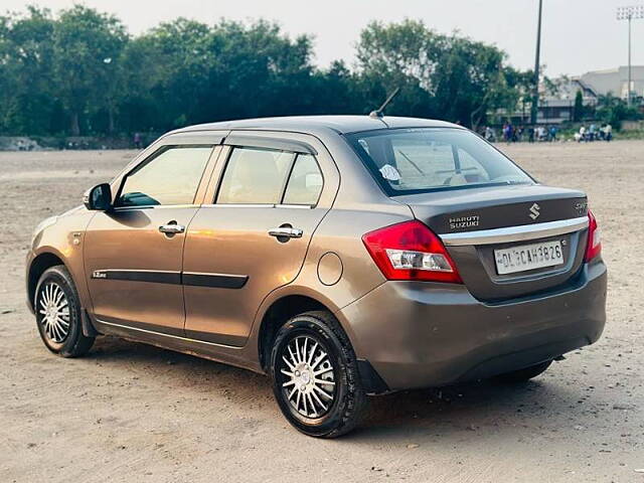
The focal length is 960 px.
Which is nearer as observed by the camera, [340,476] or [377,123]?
[340,476]

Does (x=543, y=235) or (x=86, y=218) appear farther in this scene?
(x=86, y=218)

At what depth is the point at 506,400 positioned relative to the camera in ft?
19.4

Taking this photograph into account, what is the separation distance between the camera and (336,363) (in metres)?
5.05

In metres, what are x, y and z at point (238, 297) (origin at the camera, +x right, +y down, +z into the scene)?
(-0.48, 0.32, 5.60)

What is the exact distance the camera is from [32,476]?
4766 mm

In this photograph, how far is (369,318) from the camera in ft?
16.0

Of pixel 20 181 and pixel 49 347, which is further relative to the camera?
pixel 20 181

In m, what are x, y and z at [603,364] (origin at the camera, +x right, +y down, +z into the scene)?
(1.96, 0.86, 6.72)

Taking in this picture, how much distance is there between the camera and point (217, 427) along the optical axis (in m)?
5.49

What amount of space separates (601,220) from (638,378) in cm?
957

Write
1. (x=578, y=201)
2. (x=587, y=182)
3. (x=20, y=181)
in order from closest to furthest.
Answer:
1. (x=578, y=201)
2. (x=587, y=182)
3. (x=20, y=181)

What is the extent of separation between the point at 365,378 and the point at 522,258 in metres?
1.06

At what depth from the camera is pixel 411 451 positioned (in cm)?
502

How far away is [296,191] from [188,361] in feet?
6.82

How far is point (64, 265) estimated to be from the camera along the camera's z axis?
717cm

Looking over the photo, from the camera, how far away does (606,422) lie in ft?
17.9

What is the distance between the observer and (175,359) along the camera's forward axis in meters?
7.11

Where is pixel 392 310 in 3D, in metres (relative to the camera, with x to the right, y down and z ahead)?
(0.35, 0.34, 4.79)

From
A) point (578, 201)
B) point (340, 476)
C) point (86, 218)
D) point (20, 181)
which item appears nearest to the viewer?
point (340, 476)

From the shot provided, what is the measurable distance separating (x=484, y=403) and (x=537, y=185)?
136cm

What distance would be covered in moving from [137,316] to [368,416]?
179cm

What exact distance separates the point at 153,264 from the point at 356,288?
1.80 m
